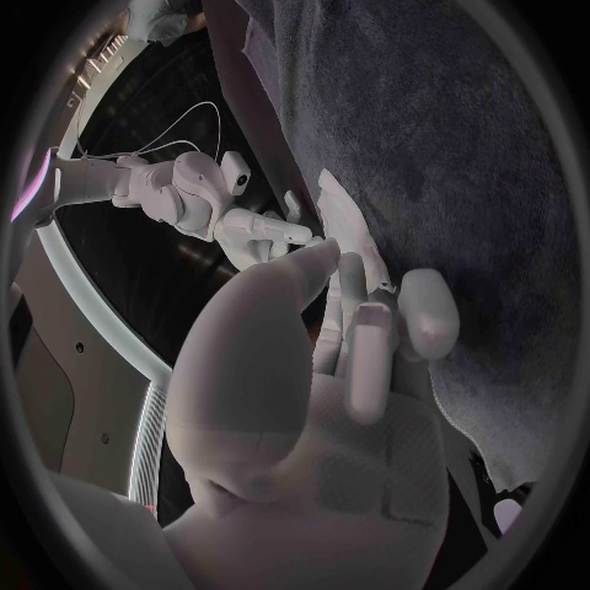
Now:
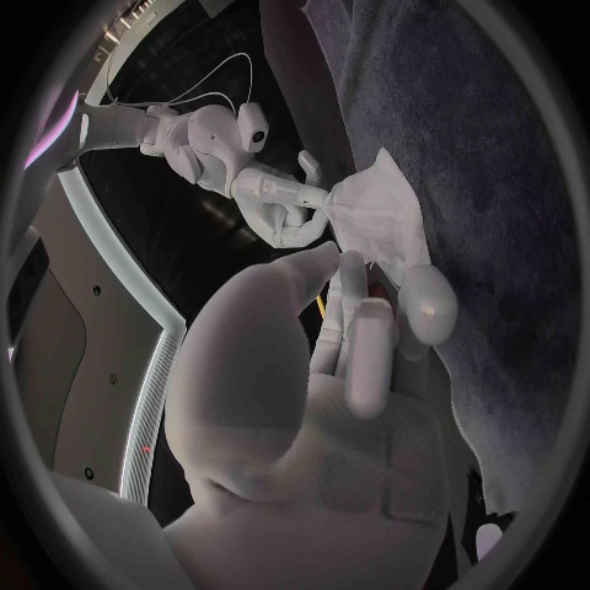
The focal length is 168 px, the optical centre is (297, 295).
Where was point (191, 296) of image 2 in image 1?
[174, 343]
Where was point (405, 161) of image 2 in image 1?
[344, 176]
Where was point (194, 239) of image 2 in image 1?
[173, 284]
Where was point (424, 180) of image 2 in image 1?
[362, 188]
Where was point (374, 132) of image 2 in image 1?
[315, 155]
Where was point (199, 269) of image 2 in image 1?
[180, 315]
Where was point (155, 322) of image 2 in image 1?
[141, 375]
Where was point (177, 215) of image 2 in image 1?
[154, 263]
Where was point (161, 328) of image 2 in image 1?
[148, 381]
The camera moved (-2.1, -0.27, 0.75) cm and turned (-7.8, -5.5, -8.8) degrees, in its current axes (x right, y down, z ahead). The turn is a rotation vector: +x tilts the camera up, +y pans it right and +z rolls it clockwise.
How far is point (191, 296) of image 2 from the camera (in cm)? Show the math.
In image 1: (174, 343)
Lens distortion: too large to triangulate
Depth by eye ≈ 130.3 cm
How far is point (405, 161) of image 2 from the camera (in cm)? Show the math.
In image 1: (344, 176)
Lens distortion: too large to triangulate
Depth by eye ≈ 9.6 cm
